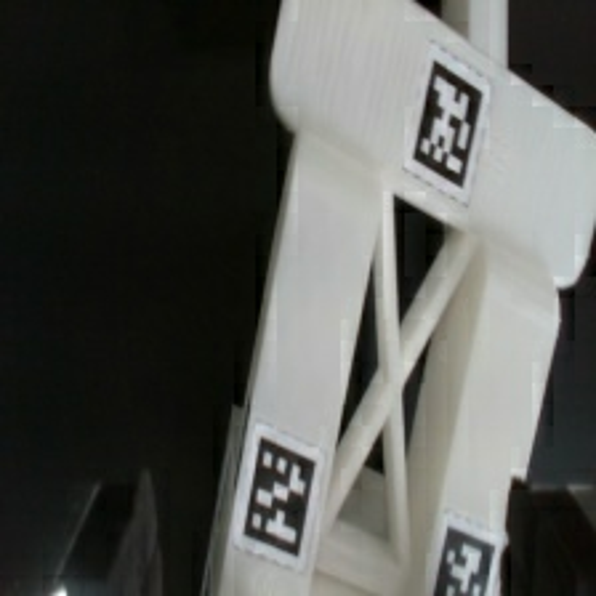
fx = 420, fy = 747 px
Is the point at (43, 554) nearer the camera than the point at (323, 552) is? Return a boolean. false
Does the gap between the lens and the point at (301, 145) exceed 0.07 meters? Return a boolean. true
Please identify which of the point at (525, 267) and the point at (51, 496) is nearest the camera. the point at (525, 267)
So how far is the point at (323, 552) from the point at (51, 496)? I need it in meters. 0.163 meters
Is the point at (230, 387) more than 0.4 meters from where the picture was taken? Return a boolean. false
